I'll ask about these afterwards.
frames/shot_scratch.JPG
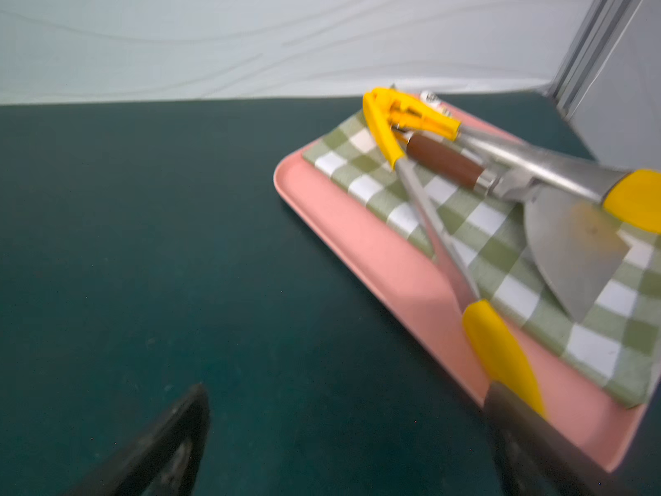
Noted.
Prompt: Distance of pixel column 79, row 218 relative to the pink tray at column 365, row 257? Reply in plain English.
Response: Straight-line distance, the pink tray at column 365, row 257 to pixel column 79, row 218: 0.275 m.

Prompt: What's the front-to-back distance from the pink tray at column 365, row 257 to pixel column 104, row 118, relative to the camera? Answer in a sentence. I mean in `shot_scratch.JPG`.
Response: Pixel column 104, row 118 sits deeper in the scene than the pink tray at column 365, row 257, by 0.159 m.

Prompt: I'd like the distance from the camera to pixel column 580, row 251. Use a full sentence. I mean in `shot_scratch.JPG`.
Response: The distance from the camera to pixel column 580, row 251 comes out to 0.196 m.

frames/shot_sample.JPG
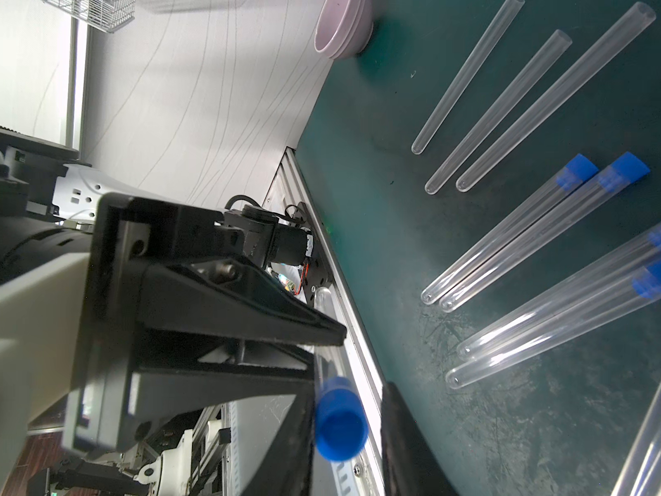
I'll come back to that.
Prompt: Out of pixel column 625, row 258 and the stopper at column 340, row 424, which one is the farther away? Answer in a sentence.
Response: Comparing the stopper at column 340, row 424 and pixel column 625, row 258, the more distant object is pixel column 625, row 258.

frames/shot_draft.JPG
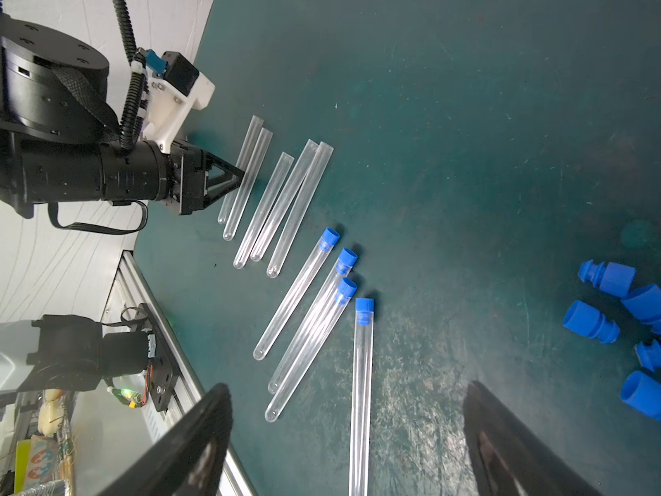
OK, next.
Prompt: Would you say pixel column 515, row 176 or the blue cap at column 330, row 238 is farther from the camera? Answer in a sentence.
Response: Of pixel column 515, row 176 and the blue cap at column 330, row 238, the one sitting further away is the blue cap at column 330, row 238.

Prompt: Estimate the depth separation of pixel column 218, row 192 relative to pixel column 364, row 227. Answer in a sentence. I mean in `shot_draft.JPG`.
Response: The additional distance from the camera to pixel column 218, row 192, beyond pixel column 364, row 227, is 0.090 m.

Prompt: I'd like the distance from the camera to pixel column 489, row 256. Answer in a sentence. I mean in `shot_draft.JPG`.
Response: The range from the camera to pixel column 489, row 256 is 0.187 m.

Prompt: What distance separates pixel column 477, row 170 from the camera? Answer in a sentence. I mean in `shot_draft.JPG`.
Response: In camera coordinates, pixel column 477, row 170 has a depth of 0.200 m.

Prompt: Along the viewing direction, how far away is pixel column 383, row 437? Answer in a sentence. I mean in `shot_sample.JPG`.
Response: Pixel column 383, row 437 has a depth from the camera of 0.073 m.

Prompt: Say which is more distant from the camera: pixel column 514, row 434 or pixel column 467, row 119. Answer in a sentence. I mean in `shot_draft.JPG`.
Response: Measured from the camera, the farther of pixel column 514, row 434 and pixel column 467, row 119 is pixel column 467, row 119.

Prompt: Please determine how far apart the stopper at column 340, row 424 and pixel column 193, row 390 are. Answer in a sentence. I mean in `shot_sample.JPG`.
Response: From the stopper at column 340, row 424 to pixel column 193, row 390 it is 0.064 m.

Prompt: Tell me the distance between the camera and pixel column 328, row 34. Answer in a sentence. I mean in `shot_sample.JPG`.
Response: The range from the camera to pixel column 328, row 34 is 0.475 m.

